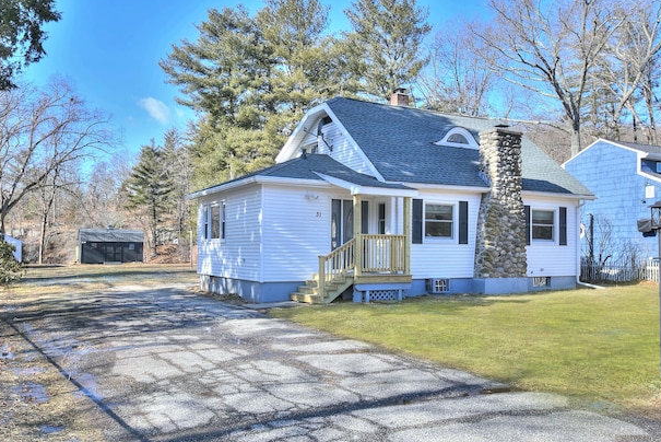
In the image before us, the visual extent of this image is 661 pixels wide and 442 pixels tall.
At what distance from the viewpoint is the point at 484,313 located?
1153cm

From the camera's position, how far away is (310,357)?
7215 millimetres

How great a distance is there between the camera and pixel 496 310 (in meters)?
12.1

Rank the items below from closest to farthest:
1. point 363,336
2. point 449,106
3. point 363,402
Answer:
point 363,402
point 363,336
point 449,106

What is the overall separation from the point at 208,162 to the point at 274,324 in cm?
2371

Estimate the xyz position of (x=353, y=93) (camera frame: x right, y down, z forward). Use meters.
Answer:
(1.32, -7.33, 31.41)

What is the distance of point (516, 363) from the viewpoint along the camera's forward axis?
681 centimetres

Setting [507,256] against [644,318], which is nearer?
[644,318]

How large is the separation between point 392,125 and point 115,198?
4603 cm

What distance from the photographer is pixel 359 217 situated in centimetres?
1349

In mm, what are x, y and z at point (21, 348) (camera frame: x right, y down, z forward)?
(-4424, 1821, 7842)

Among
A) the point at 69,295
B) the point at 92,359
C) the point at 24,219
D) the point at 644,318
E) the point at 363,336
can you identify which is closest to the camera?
the point at 92,359

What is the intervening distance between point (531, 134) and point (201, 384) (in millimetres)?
33594

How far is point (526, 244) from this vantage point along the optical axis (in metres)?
16.5

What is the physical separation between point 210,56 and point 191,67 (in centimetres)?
133

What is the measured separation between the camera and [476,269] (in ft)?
51.8

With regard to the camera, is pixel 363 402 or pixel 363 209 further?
pixel 363 209

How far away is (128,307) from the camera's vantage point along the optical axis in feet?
41.3

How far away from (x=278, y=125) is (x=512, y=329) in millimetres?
22512

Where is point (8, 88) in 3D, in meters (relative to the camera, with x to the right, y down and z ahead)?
(-7.09, -2.92, 12.05)

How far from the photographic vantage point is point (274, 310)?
12.1 meters

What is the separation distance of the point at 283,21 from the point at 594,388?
31142mm

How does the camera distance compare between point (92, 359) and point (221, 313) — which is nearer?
point (92, 359)
